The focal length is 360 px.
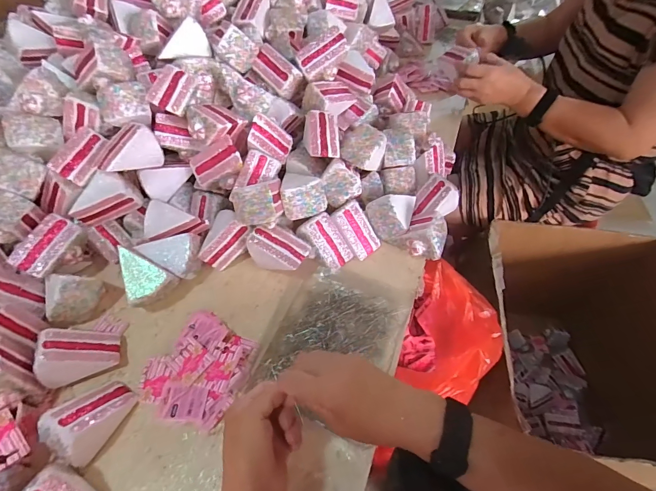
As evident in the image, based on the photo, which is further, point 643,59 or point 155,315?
point 643,59

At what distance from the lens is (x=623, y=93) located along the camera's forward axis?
81.2cm

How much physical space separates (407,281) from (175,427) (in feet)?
1.219

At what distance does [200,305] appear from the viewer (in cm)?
55.6

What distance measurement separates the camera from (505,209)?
1069 millimetres

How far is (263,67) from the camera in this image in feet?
2.203

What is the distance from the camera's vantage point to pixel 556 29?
3.379ft

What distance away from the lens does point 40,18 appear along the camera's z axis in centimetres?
70.9

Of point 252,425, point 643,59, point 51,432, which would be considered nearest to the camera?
point 252,425

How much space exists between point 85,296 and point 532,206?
1.108 m

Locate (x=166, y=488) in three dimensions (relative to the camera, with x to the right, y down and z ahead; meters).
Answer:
(-0.187, 0.281, 0.414)

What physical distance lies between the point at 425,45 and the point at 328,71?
0.703 m

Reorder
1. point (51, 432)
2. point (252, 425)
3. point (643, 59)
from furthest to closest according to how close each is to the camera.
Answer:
point (643, 59) > point (51, 432) > point (252, 425)

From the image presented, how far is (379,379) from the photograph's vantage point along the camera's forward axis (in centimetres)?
31.7

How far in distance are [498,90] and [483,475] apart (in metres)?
0.775

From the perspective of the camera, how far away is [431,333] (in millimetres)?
704

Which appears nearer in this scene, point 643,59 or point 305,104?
point 305,104

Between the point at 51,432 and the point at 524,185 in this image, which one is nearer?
the point at 51,432

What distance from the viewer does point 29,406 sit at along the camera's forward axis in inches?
17.48

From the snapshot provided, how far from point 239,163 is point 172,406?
34.7 cm

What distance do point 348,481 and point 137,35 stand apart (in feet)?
2.593

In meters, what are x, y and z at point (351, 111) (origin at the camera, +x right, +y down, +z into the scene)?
(0.044, -0.258, 0.691)

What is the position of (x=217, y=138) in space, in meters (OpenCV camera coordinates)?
(-0.170, -0.164, 0.551)
